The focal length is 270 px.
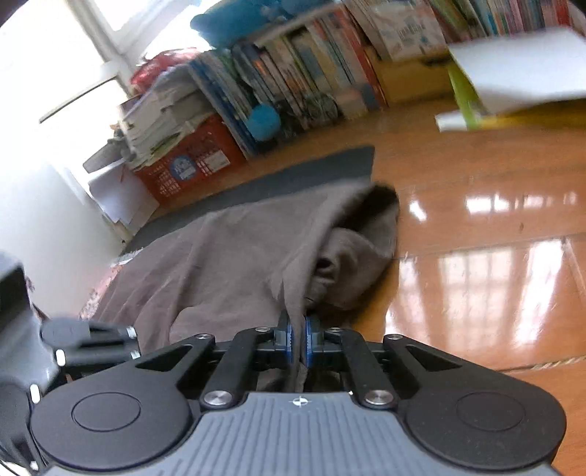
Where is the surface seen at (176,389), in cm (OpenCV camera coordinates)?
(-3.0, 3.3, 5.7)

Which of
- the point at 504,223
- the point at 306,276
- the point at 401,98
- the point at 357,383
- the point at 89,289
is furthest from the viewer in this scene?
the point at 89,289

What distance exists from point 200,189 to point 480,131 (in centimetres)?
61.7

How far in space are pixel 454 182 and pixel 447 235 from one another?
0.252 feet

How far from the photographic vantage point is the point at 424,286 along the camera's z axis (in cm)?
18.7

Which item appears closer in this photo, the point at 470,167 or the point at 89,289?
the point at 470,167

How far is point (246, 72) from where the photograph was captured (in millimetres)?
500

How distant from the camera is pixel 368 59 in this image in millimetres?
410

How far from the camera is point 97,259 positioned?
0.614 m

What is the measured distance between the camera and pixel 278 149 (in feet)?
1.874

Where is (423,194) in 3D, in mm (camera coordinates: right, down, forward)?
(126, -60, 253)

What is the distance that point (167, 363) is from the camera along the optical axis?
73mm

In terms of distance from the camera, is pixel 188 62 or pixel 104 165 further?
pixel 104 165

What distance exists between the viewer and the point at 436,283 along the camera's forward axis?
0.601 ft

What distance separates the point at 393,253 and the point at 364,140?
10.18 inches

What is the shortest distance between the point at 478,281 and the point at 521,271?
36mm

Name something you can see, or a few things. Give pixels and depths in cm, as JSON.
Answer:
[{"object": "wooden floor", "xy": [476, 220], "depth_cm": 20.0}, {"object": "red crate", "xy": [190, 161], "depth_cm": 66.4}, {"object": "dark mat", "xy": [293, 179], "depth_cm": 41.4}]

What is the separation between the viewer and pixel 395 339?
90 mm
